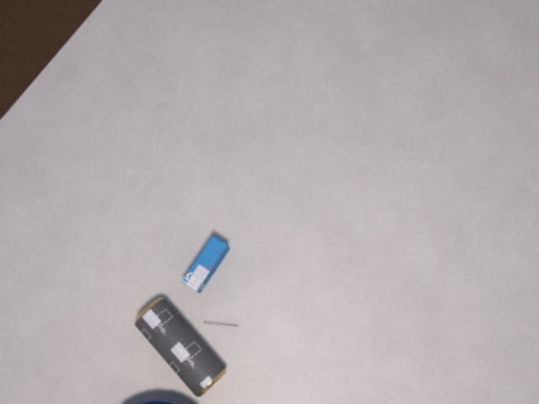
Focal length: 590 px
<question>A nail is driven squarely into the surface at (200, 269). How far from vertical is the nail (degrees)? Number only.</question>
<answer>0</answer>
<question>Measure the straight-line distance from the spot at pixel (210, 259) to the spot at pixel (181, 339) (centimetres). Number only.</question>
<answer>11</answer>
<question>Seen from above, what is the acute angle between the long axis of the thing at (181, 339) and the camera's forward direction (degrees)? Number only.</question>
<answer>44</answer>
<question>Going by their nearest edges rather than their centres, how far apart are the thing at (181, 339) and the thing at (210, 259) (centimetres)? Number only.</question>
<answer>3</answer>
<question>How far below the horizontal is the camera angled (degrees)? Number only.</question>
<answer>77</answer>
